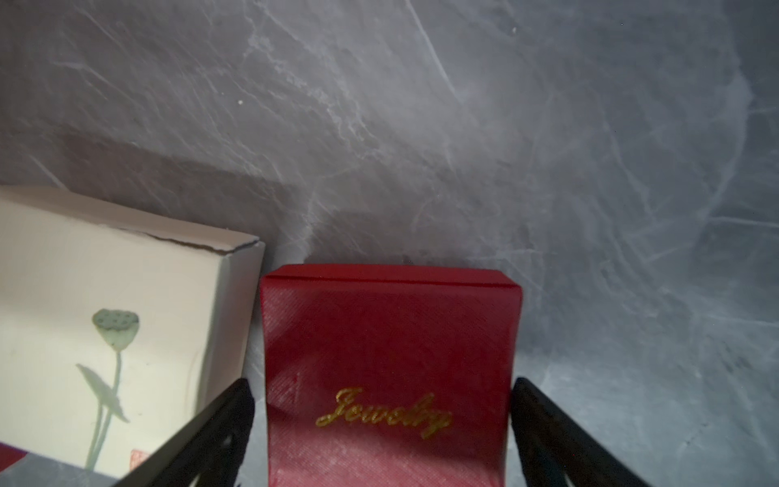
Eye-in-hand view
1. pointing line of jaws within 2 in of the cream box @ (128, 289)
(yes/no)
No.
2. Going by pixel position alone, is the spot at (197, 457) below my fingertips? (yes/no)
Yes.
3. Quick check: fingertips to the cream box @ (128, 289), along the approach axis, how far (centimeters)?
Around 1.0 cm.
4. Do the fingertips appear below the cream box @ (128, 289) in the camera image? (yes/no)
Yes.
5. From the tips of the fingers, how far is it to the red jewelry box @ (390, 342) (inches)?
Around 0.8 in.
